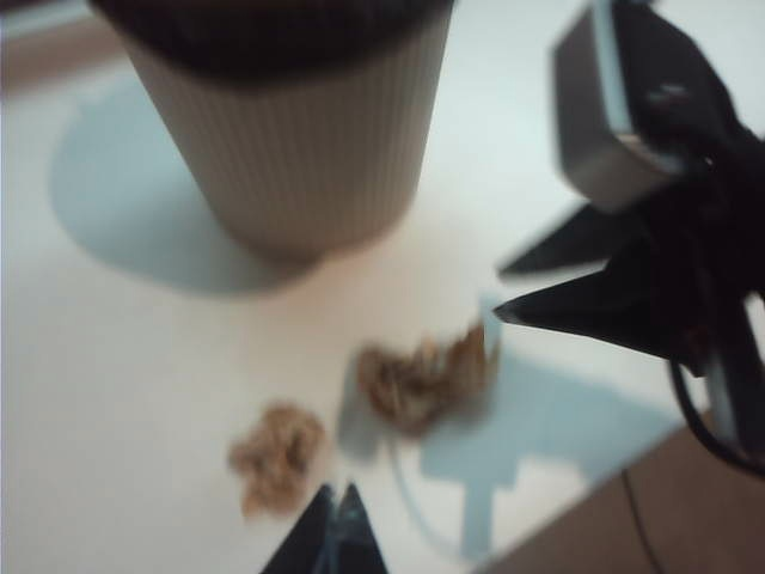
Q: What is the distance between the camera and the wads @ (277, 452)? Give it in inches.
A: About 13.2 inches
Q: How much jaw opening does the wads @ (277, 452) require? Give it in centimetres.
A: About 5.4 centimetres
